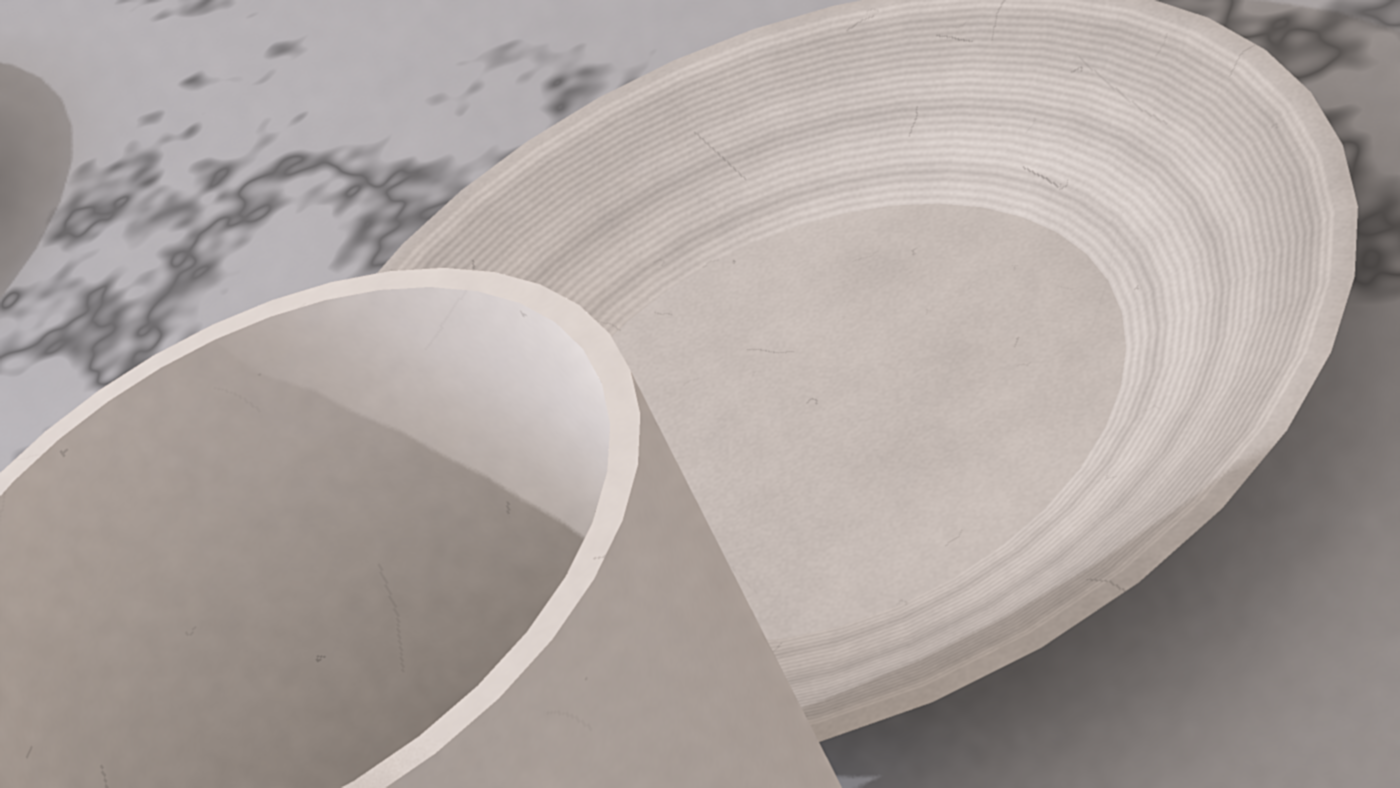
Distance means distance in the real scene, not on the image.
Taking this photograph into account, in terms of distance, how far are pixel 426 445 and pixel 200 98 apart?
0.975ft

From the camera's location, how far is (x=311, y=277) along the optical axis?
1.599ft

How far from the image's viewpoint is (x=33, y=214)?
548mm

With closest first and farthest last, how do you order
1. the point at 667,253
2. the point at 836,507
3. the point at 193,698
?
the point at 193,698 → the point at 836,507 → the point at 667,253

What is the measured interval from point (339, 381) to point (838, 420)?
129 mm

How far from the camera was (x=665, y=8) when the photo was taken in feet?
1.690

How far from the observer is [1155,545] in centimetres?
32.2

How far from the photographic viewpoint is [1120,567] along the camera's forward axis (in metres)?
0.323

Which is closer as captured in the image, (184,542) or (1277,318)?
(184,542)

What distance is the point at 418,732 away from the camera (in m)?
0.309

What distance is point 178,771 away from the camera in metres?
0.289

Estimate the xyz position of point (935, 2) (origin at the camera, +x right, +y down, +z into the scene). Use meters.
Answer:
(0.041, -0.068, 0.438)

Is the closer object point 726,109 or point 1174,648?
point 1174,648

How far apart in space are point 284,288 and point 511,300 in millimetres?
239

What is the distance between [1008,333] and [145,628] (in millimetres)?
159

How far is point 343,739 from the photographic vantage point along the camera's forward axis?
305 millimetres

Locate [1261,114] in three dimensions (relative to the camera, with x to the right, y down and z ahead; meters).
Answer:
(0.085, -0.042, 0.384)
